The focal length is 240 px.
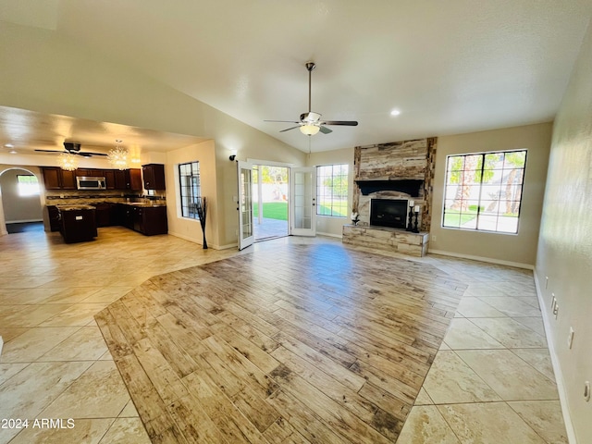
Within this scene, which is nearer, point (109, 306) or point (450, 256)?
point (109, 306)

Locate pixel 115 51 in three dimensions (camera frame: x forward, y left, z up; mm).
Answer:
(3527, 2672, 2522)

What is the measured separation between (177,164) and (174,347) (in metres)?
5.90

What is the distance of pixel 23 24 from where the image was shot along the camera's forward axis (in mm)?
3014

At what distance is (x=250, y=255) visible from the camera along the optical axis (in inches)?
211

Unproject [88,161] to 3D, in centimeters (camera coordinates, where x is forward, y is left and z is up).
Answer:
(846, 736, 215)

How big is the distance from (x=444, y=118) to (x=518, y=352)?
153 inches

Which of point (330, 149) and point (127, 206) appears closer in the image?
point (330, 149)

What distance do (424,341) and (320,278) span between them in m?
1.84

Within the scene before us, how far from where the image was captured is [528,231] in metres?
4.44

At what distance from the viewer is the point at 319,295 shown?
337 cm

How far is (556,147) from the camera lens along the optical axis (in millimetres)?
3410

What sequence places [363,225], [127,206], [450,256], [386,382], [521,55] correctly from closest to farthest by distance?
[386,382] < [521,55] < [450,256] < [363,225] < [127,206]

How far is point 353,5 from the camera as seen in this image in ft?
7.42

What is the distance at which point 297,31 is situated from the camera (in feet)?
8.84

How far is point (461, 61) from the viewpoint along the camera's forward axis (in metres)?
2.83

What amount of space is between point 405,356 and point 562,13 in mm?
3323

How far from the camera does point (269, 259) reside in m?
5.08

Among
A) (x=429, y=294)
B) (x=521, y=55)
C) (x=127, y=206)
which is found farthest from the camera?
(x=127, y=206)

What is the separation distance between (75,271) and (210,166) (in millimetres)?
3242

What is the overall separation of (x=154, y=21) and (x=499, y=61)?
4.08 meters

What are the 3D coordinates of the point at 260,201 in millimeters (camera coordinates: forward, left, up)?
(10172, 1518, 887)

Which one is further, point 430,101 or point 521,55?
point 430,101
